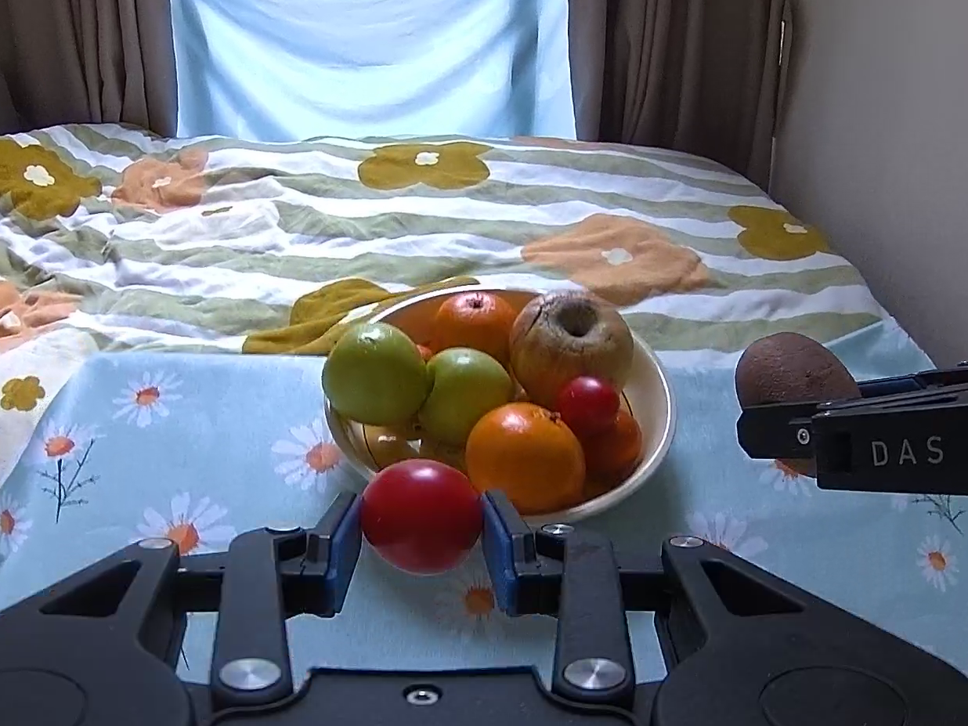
1. Given that the small red tomato at (420, 507) won't move, must the white bowl at (647, 391) go left or right to reach it?
left
2. Considering the gripper fingers open to 1 cm, is the small red tomato at (420, 507) narrow enough to fit between them?
no
3. to bring the light blue daisy cloth at (194, 451) to the small red tomato at (420, 507), closer to camera or farther from camera?
closer
4. For the small red tomato at (420, 507) to reach the white bowl at (647, 391), which depth direction relative to the camera is needed: farther or closer?
farther
5. To place the small red tomato at (420, 507) at the white bowl at (647, 391), would a person move it down or up in the picture?
up
